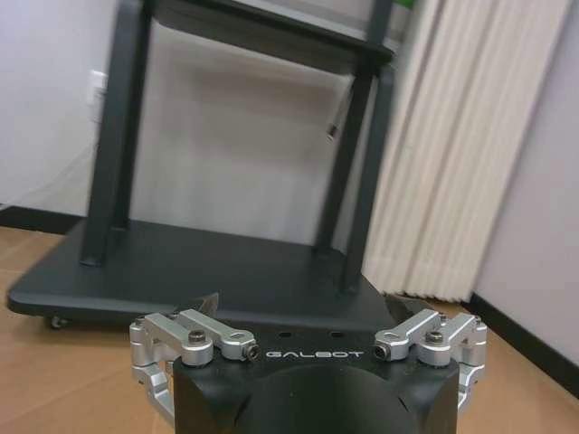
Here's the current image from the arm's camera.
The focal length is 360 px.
From the viewpoint of this photo, the surface at (x=118, y=291) is 58.7 cm away.
From the lens, the surface at (x=398, y=68) is about 91.0 cm away.
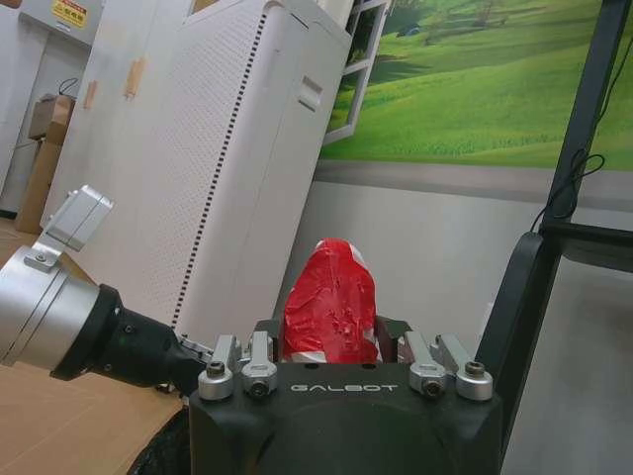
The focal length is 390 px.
From the viewpoint of this photo, the surface at (x=149, y=245) is 108.2 cm away.
From the lens, the surface at (x=136, y=179) is about 138.5 cm away.
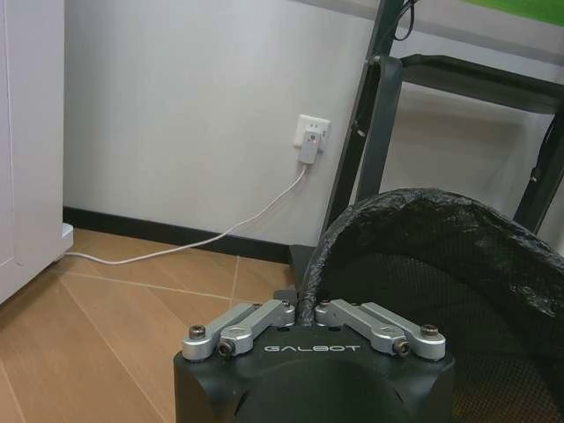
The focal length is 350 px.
From the viewpoint of this photo, the surface at (x=33, y=294) is 68.6 cm away.
From the lens, the surface at (x=107, y=61) is about 85.3 cm away.
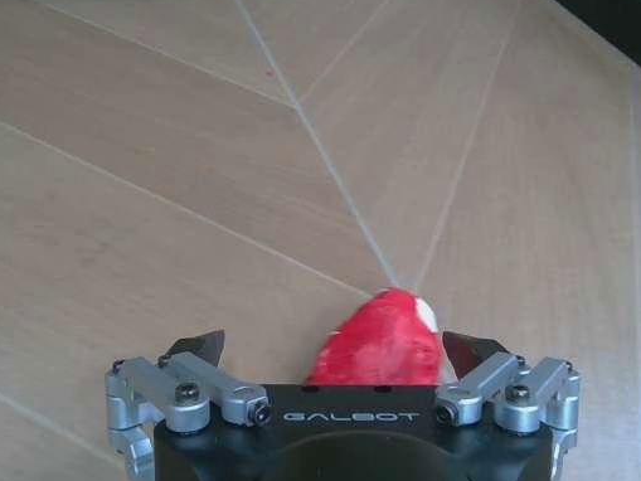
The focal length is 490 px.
From the viewpoint of this photo, the surface at (x=154, y=18) is 43.8 cm away.
From the lens, the surface at (x=369, y=202) is about 34.4 cm away.
